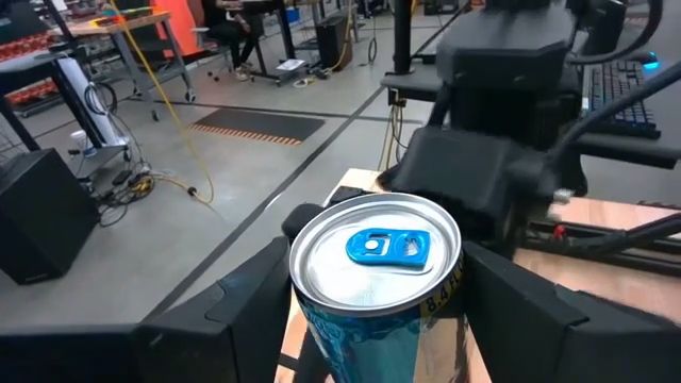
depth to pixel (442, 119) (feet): 0.7
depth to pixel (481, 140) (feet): 0.5
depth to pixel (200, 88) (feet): 15.2
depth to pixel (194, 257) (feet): 6.6
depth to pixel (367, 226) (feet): 0.3
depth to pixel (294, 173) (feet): 8.7
